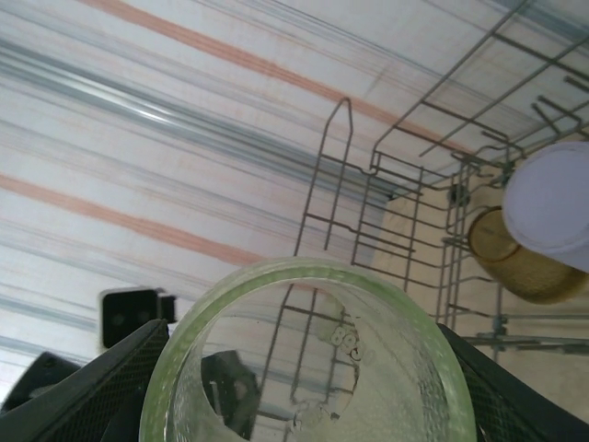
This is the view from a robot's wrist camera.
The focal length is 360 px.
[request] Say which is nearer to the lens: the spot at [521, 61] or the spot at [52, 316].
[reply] The spot at [521, 61]
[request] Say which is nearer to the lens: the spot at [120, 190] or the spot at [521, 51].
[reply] The spot at [521, 51]
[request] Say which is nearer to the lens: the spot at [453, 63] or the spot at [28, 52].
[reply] The spot at [453, 63]
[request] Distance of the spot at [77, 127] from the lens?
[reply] 78.1 cm
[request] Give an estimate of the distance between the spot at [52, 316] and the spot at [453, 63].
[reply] 83.2 cm
